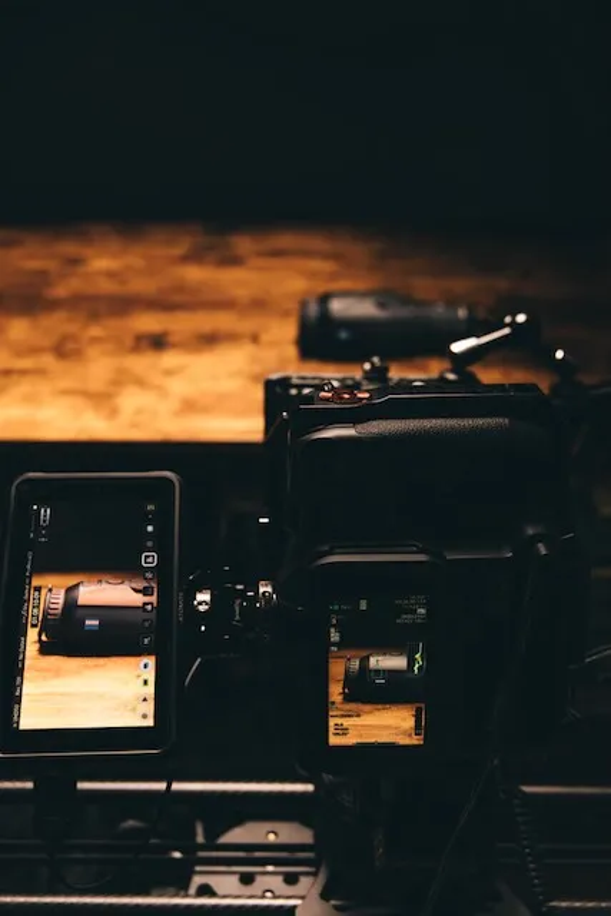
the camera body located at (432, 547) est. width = 5.5 inches
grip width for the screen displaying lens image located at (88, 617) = 2.4 inches
